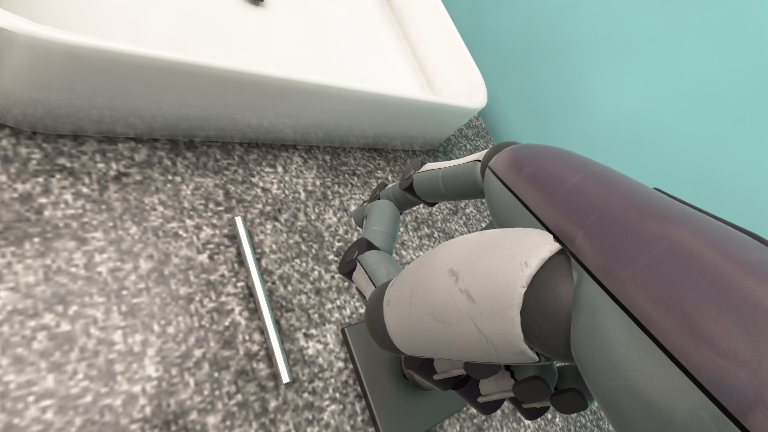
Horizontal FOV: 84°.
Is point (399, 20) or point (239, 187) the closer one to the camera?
point (239, 187)

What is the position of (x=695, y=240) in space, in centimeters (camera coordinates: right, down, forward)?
(4.8, 0.4, 6.6)

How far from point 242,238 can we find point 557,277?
29.0 cm

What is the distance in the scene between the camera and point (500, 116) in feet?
2.306

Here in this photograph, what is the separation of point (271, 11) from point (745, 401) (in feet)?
1.715

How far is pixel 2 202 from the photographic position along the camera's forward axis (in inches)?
10.23

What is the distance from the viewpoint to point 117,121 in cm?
30.3

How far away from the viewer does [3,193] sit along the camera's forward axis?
262 millimetres

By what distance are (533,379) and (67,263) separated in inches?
10.93

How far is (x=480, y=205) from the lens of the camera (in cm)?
57.1

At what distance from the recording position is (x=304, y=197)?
400 mm

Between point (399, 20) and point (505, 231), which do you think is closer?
point (505, 231)

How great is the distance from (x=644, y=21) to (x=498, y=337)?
61.4 cm

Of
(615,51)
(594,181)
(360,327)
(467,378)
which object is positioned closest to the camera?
(594,181)

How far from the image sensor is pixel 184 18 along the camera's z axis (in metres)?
0.397

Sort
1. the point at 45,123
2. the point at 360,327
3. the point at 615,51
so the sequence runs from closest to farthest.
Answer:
the point at 45,123, the point at 360,327, the point at 615,51

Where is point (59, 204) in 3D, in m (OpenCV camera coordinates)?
(-0.208, -0.007, 0.277)

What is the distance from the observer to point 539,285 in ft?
0.263

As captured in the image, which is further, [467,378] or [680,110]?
[680,110]

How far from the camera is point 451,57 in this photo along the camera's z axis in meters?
0.570

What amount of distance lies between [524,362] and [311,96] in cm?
31.4

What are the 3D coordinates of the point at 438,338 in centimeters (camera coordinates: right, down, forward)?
(1.2, 2.8, 9.8)
